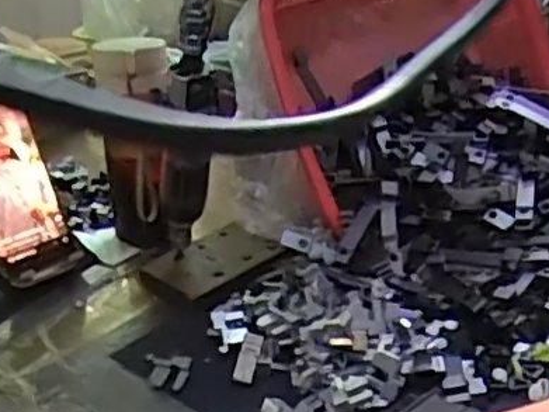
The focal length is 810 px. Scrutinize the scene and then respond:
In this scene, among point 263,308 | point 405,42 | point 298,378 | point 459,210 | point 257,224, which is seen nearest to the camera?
point 298,378

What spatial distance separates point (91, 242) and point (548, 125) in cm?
48.2

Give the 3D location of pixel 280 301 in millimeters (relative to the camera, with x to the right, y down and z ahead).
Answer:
(5, 79, 665)

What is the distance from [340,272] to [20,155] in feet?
1.09

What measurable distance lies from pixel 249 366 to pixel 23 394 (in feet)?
0.57

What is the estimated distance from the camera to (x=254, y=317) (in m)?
0.65

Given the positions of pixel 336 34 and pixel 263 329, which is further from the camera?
pixel 336 34

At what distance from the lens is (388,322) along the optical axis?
611 millimetres

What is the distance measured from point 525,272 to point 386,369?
165 mm

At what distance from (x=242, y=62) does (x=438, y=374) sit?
37.9cm

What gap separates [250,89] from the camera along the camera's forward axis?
0.81 meters

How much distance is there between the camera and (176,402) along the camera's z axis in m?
0.59

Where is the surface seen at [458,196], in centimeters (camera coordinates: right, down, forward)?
(17.0, -0.9, 74.7)

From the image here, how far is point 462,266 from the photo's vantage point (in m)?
0.68

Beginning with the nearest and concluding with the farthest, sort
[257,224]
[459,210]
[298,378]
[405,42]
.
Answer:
[298,378] → [459,210] → [257,224] → [405,42]

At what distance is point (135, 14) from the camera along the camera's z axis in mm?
1419

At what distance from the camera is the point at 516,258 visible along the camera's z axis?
67.0cm

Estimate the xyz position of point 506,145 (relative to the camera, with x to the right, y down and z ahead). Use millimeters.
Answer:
(226, -59, 788)

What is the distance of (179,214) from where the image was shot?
71.7 cm

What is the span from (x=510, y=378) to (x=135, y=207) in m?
0.40

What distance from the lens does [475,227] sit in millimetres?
717

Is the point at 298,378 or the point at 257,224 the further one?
the point at 257,224
